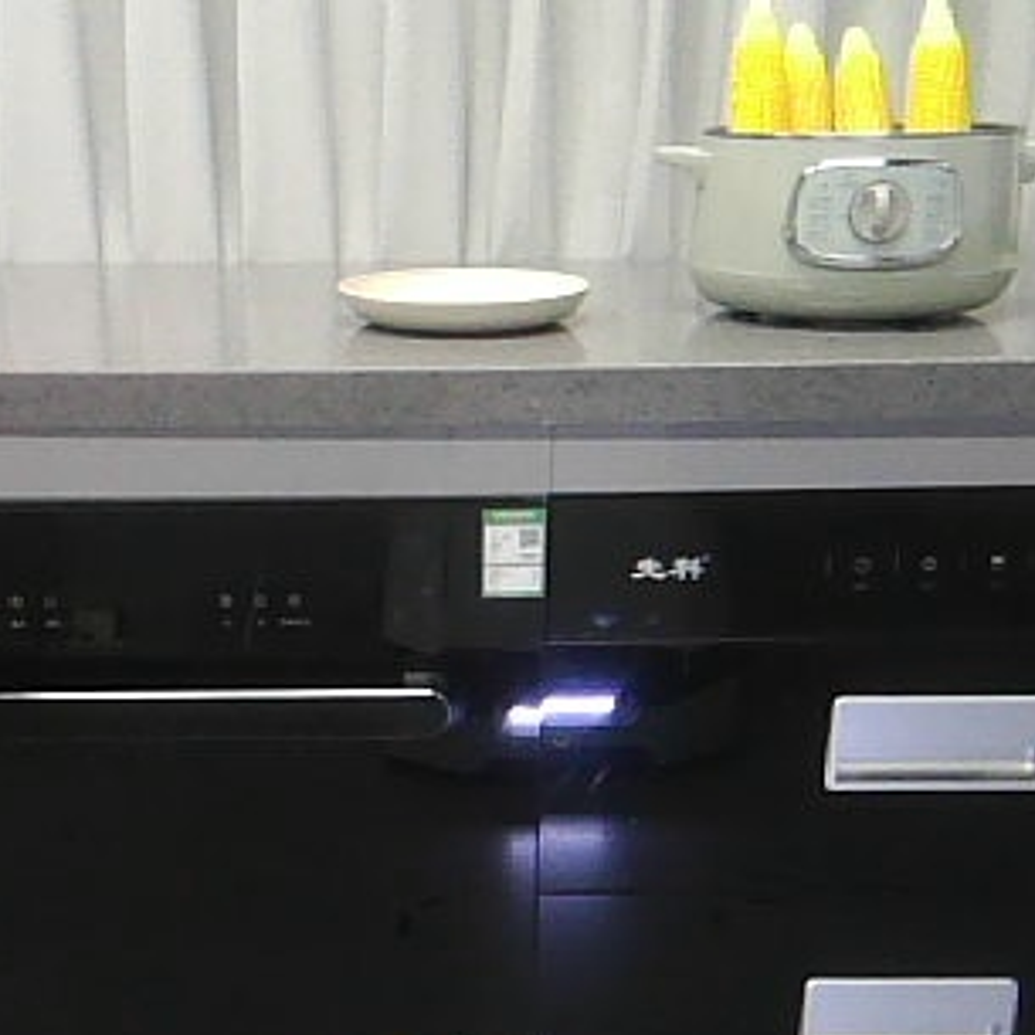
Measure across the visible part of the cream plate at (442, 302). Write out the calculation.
Physical size ≈ 17.3 cm
Endpoints: (347, 302), (581, 302)
Apparent size = 581 - 347 = 234 px
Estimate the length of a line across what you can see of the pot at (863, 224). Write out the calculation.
Physical size ≈ 12.2 cm
Endpoints: (863, 138), (865, 318)
Apparent size = √((865 - 863)² + (318 - 138)²) = 180 px
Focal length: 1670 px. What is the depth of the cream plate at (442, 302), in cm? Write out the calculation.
Depth = focal length × physical size / apparent size = 1670 × 17.3 / 234 = 123.5 cm
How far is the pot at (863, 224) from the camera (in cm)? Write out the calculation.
Depth = focal length × physical size / apparent size = 1670 × 12.2 / 180 = 113.2 cm
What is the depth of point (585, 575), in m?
1.18
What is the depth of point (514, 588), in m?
1.18
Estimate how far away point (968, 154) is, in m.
1.18
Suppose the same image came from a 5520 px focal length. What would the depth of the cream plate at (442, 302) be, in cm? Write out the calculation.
Depth = focal length × physical size / apparent size = 5520 × 17.3 / 234 = 408.1 cm
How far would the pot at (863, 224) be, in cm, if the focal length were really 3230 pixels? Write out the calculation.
Depth = focal length × physical size / apparent size = 3230 × 12.2 / 180 = 218.9 cm
